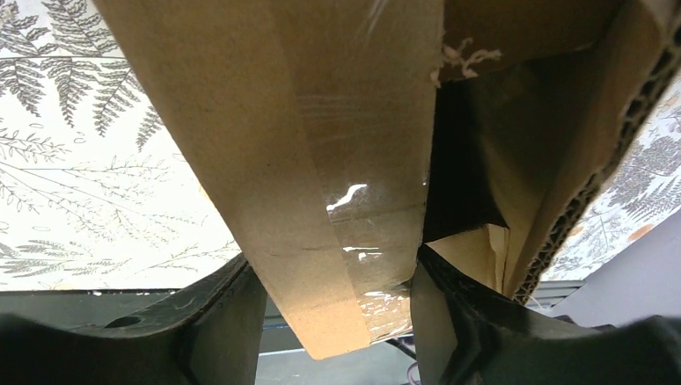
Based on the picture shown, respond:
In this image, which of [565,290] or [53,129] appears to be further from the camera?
[565,290]

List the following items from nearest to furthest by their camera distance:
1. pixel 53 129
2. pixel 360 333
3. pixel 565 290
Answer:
1. pixel 360 333
2. pixel 53 129
3. pixel 565 290

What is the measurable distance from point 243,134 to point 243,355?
0.196ft

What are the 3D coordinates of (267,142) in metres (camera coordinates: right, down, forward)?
(-0.015, -0.010, 0.077)

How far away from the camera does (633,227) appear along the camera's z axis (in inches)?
20.85

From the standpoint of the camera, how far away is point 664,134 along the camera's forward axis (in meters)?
0.366

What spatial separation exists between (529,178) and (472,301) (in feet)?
0.154

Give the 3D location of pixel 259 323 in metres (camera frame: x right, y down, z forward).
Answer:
(-0.025, 0.040, 0.115)

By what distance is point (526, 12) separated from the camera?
2.70 inches

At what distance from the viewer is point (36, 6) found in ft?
0.477

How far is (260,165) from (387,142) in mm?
28

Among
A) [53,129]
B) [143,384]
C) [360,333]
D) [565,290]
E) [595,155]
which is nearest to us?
[143,384]

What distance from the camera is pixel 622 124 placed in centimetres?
6.8

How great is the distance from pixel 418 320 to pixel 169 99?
102 mm

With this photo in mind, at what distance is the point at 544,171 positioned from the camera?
4.00 inches

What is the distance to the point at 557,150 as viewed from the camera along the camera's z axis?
94 millimetres

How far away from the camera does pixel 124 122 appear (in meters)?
0.187

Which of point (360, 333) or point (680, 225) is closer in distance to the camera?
point (360, 333)

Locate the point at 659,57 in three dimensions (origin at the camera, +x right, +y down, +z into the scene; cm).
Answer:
(5.1, -2.2, 6.0)

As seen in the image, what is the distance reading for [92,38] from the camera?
0.158 meters

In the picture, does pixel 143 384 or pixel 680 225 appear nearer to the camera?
pixel 143 384

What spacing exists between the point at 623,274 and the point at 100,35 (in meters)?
0.745

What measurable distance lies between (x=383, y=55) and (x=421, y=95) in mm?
13
